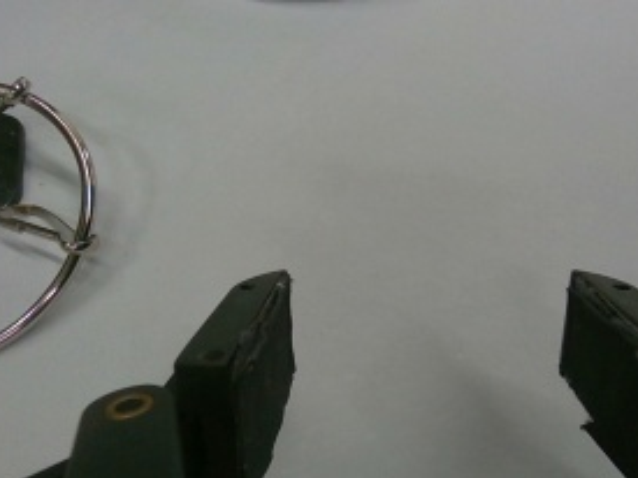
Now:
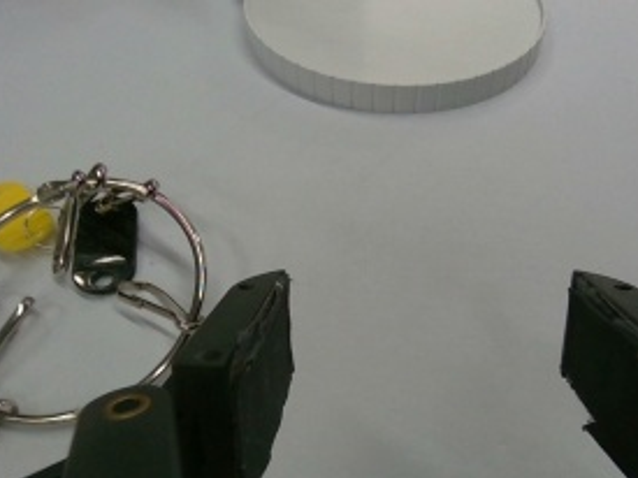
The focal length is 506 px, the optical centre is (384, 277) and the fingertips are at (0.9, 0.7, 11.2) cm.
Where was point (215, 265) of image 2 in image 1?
[114, 180]
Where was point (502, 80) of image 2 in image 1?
out of view
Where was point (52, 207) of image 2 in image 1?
out of view
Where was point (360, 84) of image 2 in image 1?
out of view
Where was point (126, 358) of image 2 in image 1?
[11, 290]
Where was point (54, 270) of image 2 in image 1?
out of view
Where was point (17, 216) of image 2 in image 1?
out of view
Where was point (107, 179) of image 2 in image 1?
out of view
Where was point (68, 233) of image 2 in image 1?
out of view
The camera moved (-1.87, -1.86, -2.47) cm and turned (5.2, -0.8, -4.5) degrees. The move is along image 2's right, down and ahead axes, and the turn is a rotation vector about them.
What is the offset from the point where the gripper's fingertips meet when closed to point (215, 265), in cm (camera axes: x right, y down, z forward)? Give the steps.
Match in image 1: (114, 180)
Lens distortion: small
Corrected for the turn = (114, 180) rotated by (-5.2, 0.8, 4.5) degrees = (133, 207)
Parallax in x = 133 - 215 = -82 px
Pixels from centre = 133 - 384 = -251 px
Depth = (focal length · move right - pixels from centre · move ahead) / parallax = (506 · (-1.87) - (-251) · (-2.47)) / (-82) = (-946.22 - 619.97) / (-82) = -1566.19 / (-82) = 19.1 cm
Right of the camera = (x - centre x) · depth / focal length = (215 - 384) · 19.1 / 506 = -6.4 cm
Down from the camera = (y - centre y) · depth / focal length = (265 - 277) · 19.1 / 506 = -0.5 cm
From the fingertips = (right, down, depth) - fingertips = (-6.4, -0.5, 19.1) - (0.9, 0.7, 11.2) = (-7.3, -1.2, 7.9) cm
Between the fingers? no
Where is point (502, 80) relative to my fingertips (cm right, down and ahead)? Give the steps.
Match in image 1: out of view, so can't triangulate
Estimated depth ≈ 25.5 cm
Right of the camera = (x - centre x) · depth / focal length = (502 - 384) · 25.5 / 506 = 5.9 cm
Down from the camera = (y - centre y) · depth / focal length = (80 - 277) · 25.5 / 506 = -9.9 cm
From the fingertips = (right, down, depth) - fingertips = (5.9, -9.9, 25.5) - (0.9, 0.7, 11.2) = (5.0, -10.6, 14.3) cm
Between the fingers? no
